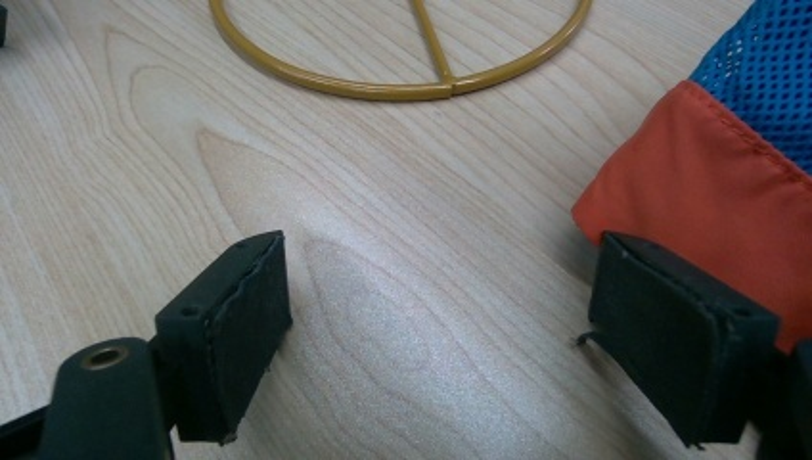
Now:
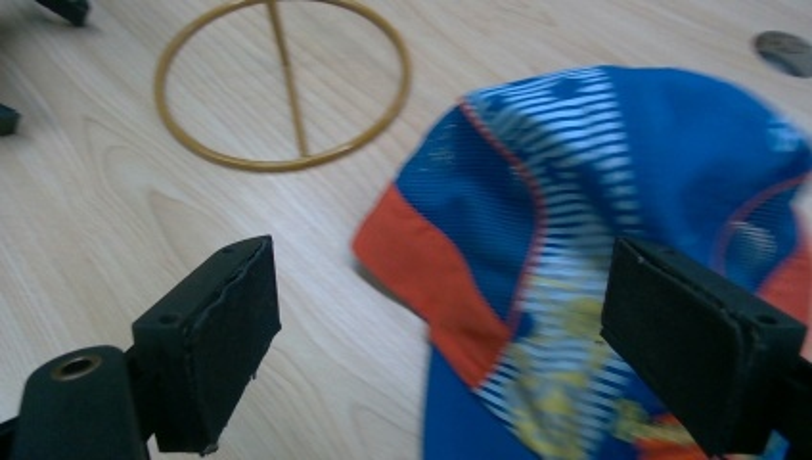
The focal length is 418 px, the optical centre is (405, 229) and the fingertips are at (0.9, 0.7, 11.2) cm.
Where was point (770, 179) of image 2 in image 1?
out of view
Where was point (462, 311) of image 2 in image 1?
out of view
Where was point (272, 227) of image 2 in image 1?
[401, 185]
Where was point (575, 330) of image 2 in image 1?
out of view
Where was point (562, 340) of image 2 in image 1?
out of view
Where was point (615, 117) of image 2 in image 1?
out of view
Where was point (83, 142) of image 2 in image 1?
[101, 61]
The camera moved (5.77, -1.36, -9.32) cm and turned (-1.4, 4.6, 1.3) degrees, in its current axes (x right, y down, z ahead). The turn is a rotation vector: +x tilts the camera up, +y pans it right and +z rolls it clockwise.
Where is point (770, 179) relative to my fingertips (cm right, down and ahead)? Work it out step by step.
Match in image 1: out of view, so can't triangulate
Depth by eye ≈ 13.4 cm
Right of the camera ≈ 11.9 cm
Down from the camera ≈ -1.6 cm
Offset = (right, down, depth) − fingertips = (11.9, -1.6, 13.4) − (0.9, 0.7, 11.2) = (11.0, -2.3, 2.2) cm
Is that point where the fingertips would close? no
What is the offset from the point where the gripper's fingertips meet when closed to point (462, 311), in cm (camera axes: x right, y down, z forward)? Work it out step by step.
Match in image 1: out of view, so can't triangulate
Depth by eye ≈ 16.9 cm
Right of the camera = (x − centre x) × depth / focal length = (462 − 405) × 16.9 / 418 = 2.3 cm
Down from the camera = (y − centre y) × depth / focal length = (311 − 229) × 16.9 / 418 = 3.3 cm
Offset = (right, down, depth) − fingertips = (2.3, 3.3, 16.9) − (0.9, 0.7, 11.2) = (1.4, 2.6, 5.7) cm
Is that point where the fingertips would close? no
